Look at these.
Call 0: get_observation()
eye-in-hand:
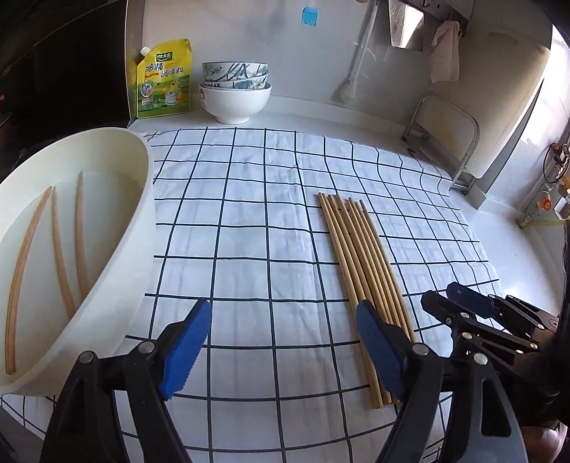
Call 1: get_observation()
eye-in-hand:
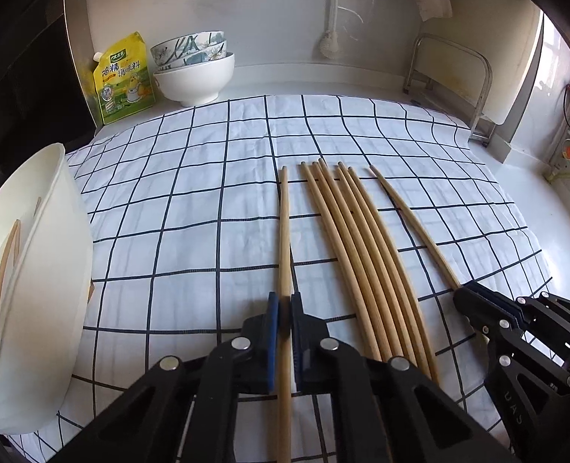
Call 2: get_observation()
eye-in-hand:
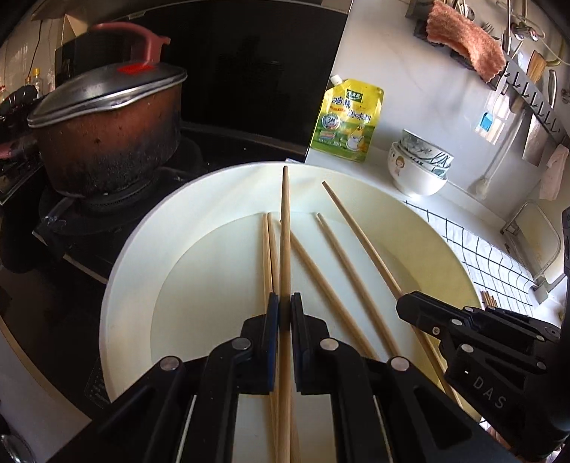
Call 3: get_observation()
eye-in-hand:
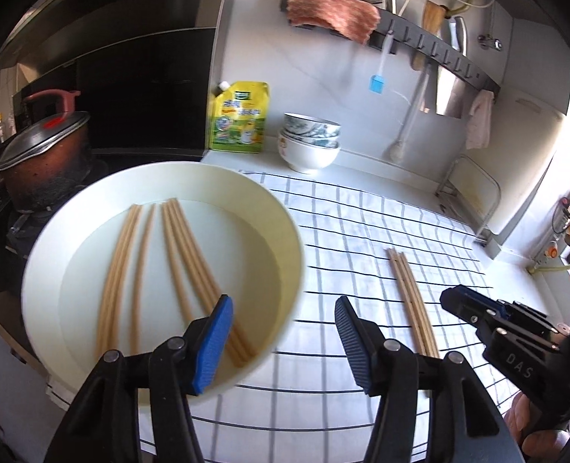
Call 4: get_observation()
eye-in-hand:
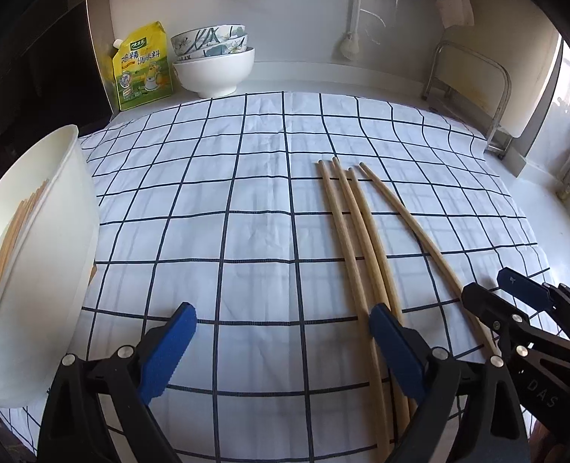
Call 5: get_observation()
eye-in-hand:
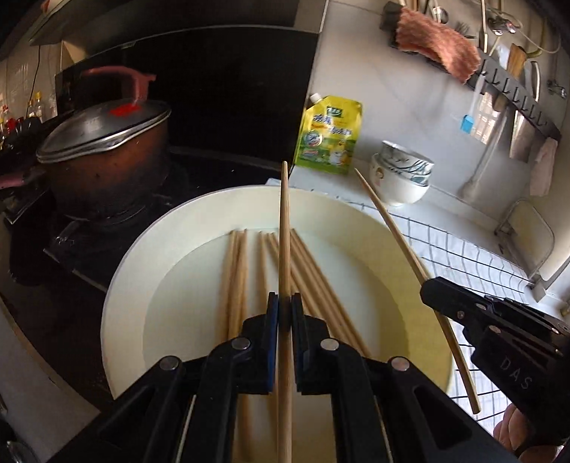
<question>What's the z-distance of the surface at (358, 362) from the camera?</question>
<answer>64 millimeters</answer>
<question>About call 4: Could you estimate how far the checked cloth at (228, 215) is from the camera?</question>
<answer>160 millimeters</answer>
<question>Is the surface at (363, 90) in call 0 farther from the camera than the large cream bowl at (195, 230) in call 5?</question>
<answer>Yes</answer>
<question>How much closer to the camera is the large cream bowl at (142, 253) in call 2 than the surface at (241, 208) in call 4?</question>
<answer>34 millimeters</answer>
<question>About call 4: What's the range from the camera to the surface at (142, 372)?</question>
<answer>56 millimeters</answer>
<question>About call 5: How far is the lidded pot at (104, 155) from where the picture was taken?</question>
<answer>163 millimeters</answer>
